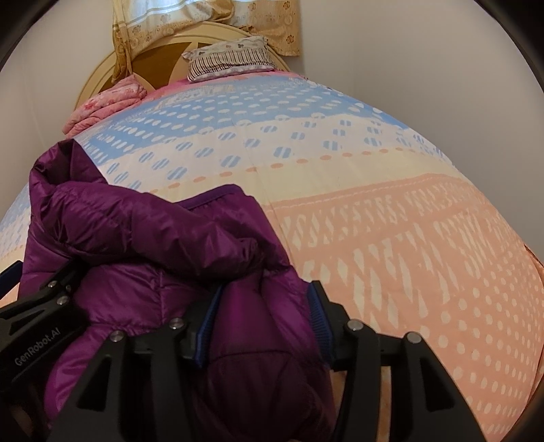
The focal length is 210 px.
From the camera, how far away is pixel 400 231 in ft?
0.535

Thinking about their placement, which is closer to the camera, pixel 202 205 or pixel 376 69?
pixel 202 205

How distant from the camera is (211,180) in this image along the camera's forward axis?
23.0 cm

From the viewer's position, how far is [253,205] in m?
0.116

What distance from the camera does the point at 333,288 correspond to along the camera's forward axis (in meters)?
0.136

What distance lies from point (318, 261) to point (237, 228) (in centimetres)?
7.5

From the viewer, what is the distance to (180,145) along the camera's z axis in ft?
1.025

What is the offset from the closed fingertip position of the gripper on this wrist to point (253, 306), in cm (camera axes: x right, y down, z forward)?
(-0.7, -0.2, -3.8)

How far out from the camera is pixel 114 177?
26.8 centimetres

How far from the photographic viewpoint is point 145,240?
0.289 feet

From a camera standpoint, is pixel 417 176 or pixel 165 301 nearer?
pixel 165 301

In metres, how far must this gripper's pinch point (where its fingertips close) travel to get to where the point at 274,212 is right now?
0.082

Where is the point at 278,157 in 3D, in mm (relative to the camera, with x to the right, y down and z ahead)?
(17, -95, 257)

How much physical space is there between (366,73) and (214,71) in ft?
3.877

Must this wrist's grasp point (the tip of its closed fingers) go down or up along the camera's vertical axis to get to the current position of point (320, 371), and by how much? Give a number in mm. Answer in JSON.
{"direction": "down", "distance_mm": 27}

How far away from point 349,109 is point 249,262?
471 mm

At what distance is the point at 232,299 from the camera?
92 millimetres

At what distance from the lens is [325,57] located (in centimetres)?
122.3

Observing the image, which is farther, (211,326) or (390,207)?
(390,207)

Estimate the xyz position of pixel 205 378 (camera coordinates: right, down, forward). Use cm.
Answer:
(-2.3, 5.5, 6.2)

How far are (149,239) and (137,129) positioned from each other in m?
0.532

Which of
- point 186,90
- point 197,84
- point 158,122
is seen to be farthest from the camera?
point 197,84

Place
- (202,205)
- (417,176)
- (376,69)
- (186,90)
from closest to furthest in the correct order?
(202,205) → (417,176) → (186,90) → (376,69)

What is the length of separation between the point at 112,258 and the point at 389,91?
5.588ft

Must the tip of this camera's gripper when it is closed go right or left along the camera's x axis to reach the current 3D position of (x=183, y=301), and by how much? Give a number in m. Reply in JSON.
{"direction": "left", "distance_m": 0.043}

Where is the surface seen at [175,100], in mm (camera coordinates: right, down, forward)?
(-342, -492, 615)

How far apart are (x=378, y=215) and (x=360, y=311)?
10.1 centimetres
